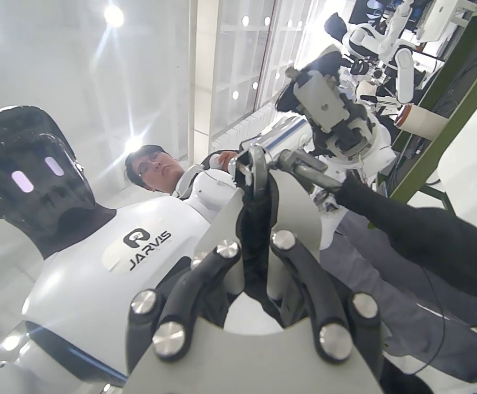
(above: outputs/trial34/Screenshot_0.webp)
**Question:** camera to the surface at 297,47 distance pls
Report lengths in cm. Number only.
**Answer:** 637

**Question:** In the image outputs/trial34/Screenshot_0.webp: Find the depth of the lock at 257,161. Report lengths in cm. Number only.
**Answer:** 11

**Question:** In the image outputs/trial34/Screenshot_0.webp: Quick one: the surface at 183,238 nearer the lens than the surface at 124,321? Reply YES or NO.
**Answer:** NO.

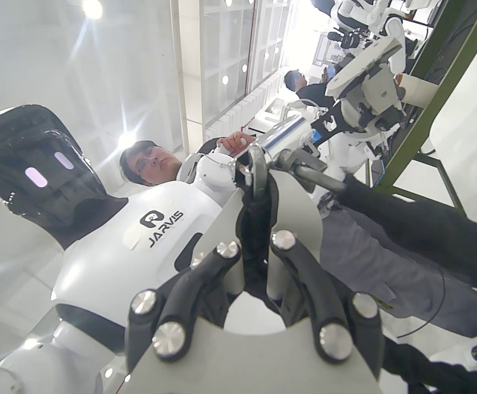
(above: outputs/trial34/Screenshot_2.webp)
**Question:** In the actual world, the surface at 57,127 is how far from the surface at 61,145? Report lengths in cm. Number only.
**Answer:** 4

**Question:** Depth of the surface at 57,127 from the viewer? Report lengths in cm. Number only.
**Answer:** 41

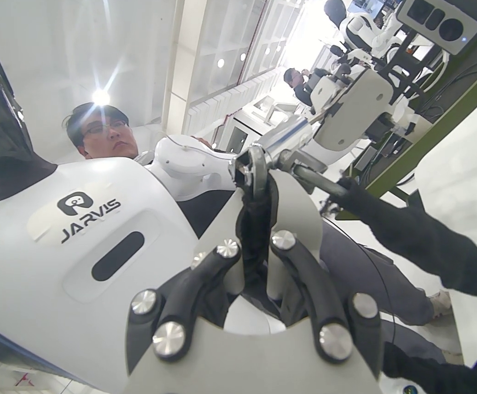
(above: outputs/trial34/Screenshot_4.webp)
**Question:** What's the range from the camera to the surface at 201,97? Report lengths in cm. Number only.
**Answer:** 565

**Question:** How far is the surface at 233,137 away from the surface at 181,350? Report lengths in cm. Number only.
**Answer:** 676

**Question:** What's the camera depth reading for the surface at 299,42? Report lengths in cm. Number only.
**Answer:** 597

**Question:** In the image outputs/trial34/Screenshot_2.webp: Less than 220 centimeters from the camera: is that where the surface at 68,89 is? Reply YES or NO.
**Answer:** NO.

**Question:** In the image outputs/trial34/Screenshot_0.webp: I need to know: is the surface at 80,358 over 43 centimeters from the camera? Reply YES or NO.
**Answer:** NO.

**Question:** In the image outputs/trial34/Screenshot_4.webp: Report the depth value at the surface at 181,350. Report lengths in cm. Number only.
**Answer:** 5

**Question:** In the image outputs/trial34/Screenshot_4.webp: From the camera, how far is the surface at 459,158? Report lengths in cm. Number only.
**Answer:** 37

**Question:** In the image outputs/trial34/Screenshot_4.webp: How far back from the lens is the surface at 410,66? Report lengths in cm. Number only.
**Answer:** 21

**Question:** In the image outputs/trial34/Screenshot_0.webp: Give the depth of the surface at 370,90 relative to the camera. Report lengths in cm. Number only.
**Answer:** 301

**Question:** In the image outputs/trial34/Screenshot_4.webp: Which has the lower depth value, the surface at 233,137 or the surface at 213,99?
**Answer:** surface at 213,99

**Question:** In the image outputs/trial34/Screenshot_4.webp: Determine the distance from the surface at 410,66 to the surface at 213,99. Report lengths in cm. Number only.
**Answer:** 603

